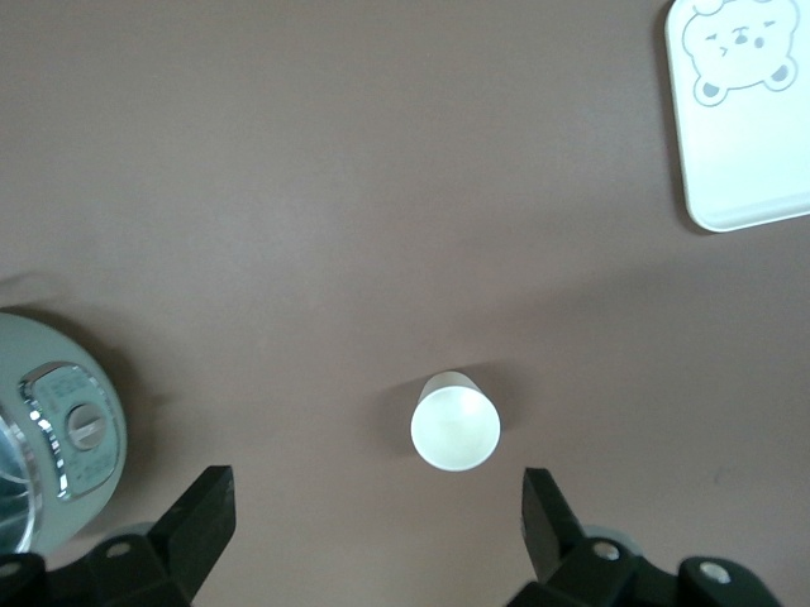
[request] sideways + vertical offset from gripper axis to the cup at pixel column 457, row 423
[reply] 5.2 centimeters right, 5.8 centimeters down
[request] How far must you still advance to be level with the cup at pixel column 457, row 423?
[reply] 25.4 centimeters
